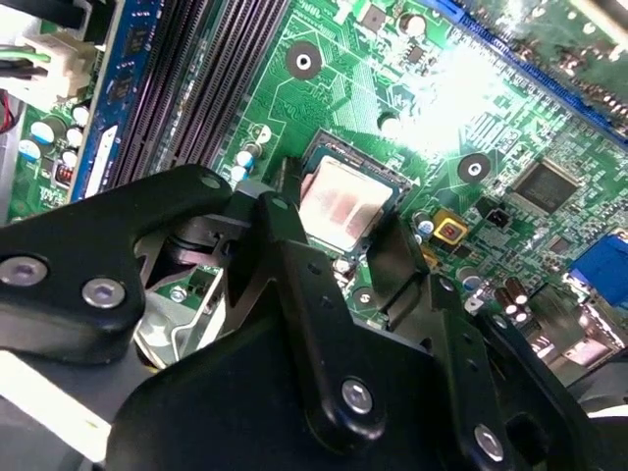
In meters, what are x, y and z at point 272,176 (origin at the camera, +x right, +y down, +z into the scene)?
(-0.016, -0.022, 0.151)

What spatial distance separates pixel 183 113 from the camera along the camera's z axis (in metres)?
0.137

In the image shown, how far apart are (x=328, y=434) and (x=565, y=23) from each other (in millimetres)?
81

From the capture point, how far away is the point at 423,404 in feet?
0.260

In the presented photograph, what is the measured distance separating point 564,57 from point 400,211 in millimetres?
81

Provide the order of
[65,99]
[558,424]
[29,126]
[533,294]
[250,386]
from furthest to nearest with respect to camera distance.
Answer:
[533,294] → [29,126] → [65,99] → [558,424] → [250,386]

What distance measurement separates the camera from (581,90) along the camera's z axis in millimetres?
105

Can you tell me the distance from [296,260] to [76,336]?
45mm

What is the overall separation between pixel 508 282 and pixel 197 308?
0.144m

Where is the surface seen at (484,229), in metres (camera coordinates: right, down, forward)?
(0.071, -0.001, 0.161)

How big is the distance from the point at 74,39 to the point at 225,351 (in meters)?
0.112

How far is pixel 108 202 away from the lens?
0.280 feet

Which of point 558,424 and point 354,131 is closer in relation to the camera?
point 558,424

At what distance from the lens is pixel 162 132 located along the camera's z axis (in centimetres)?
14.0

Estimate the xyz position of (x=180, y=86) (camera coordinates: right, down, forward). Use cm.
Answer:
(-4.5, -5.0, 13.2)

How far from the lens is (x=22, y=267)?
6.3 centimetres

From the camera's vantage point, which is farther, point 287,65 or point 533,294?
point 533,294

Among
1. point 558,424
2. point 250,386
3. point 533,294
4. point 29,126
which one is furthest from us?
point 533,294

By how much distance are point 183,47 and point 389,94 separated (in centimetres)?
7.0

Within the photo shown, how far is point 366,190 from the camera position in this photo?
0.150 m

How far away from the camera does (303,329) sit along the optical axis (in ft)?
0.243

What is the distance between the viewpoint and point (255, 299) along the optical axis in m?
0.095

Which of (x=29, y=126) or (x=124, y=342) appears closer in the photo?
(x=124, y=342)
